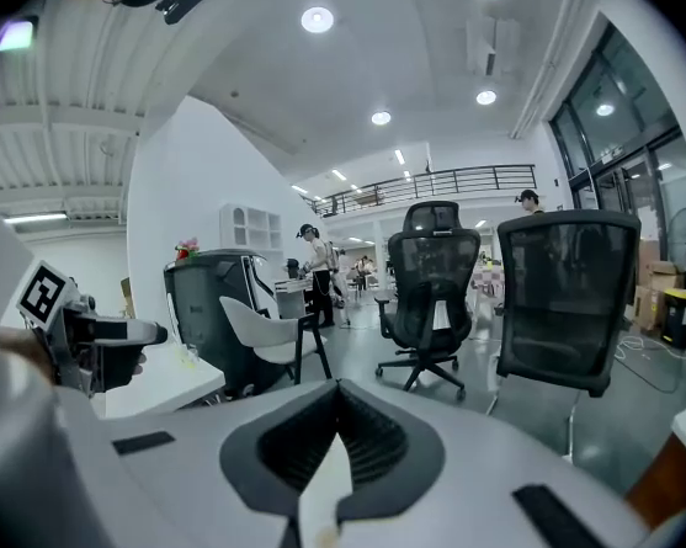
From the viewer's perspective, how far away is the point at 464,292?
0.965 metres

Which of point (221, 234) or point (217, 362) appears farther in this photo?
point (221, 234)

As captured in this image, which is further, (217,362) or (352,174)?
(352,174)

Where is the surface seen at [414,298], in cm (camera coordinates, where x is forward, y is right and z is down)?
(100.4, 40.3, 13.5)

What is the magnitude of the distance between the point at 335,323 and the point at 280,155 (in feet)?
21.079

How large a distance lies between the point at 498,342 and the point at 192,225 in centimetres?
374.0

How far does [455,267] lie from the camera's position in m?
0.924

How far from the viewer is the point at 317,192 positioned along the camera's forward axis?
23.511 feet

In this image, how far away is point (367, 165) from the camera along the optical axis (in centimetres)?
606.6

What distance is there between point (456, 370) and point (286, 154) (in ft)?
25.582

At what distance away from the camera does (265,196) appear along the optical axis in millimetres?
3053

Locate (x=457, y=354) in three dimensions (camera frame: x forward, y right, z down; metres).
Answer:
(1.454, 1.054, 0.714)

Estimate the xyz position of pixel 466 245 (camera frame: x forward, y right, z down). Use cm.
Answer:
(88.1, 64.7, -15.8)

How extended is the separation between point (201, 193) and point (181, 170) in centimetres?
40.4

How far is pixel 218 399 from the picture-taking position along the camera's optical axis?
1.887 feet

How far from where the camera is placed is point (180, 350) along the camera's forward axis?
61.7 cm

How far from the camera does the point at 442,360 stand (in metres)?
1.244

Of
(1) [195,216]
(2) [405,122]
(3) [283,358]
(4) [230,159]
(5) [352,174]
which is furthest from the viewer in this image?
(5) [352,174]

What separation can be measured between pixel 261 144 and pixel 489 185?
720.9 cm

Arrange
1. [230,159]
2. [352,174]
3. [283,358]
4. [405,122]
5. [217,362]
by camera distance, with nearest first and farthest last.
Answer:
1. [283,358]
2. [217,362]
3. [230,159]
4. [405,122]
5. [352,174]

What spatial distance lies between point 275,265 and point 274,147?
5397mm

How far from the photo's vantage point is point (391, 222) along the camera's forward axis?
5743 mm

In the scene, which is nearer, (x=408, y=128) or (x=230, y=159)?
(x=230, y=159)
